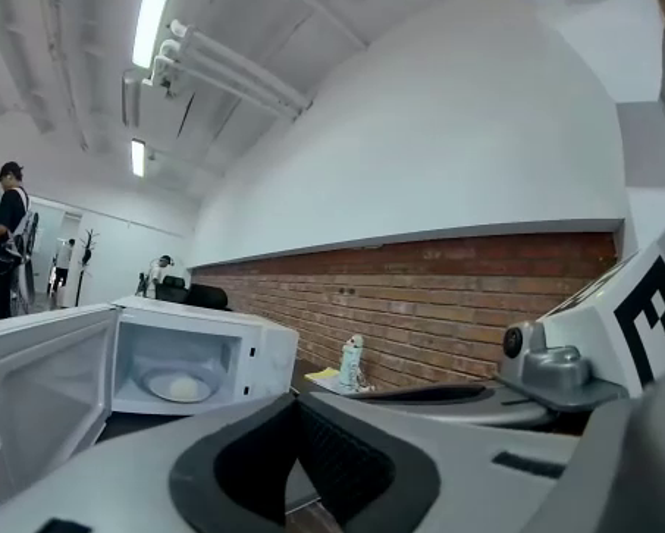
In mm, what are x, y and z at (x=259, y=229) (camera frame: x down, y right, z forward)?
(-322, -615, 1811)

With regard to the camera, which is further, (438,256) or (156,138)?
(156,138)

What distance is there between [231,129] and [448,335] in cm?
313.9

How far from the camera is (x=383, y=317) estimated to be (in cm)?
99.3

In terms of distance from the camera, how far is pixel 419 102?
3.144 ft

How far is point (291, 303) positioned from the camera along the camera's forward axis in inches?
58.18

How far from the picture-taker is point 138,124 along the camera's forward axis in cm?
178.2

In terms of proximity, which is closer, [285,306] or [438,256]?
[438,256]

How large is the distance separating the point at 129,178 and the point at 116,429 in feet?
16.818

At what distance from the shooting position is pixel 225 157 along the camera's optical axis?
300.2 cm

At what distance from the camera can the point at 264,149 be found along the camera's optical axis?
2.243m

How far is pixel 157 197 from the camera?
143.75 inches

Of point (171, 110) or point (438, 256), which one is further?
point (171, 110)

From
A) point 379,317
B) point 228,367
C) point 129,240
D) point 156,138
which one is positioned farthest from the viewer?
point 129,240

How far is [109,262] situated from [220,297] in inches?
138.69

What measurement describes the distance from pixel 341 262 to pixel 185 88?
234.2 centimetres

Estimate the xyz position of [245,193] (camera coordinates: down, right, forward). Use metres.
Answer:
(-0.839, -0.940, 2.302)

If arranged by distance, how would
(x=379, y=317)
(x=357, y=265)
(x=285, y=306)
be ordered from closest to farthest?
(x=379, y=317) < (x=357, y=265) < (x=285, y=306)

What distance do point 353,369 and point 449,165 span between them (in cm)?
90.6

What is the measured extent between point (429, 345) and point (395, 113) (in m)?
1.113

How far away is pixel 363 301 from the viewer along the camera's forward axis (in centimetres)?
109.3

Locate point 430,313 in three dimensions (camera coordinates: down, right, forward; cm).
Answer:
(18.0, 39.3, 85.7)

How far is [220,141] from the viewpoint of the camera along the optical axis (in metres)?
2.658
